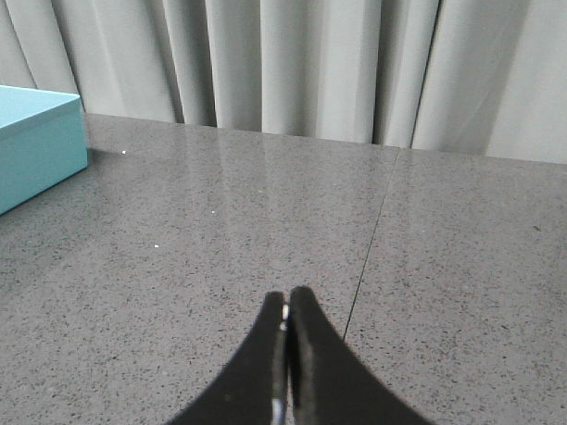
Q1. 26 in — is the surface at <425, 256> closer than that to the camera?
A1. Yep.

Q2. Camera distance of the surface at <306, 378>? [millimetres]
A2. Roughly 78 mm from the viewpoint.

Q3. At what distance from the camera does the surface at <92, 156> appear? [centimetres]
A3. Approximately 68.3 cm.

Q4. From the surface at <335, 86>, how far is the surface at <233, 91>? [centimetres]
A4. It comes to 18.7 cm.

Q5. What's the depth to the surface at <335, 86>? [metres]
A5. Looks like 0.688 m.

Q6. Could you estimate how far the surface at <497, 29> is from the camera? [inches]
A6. Estimated at 24.1 in.

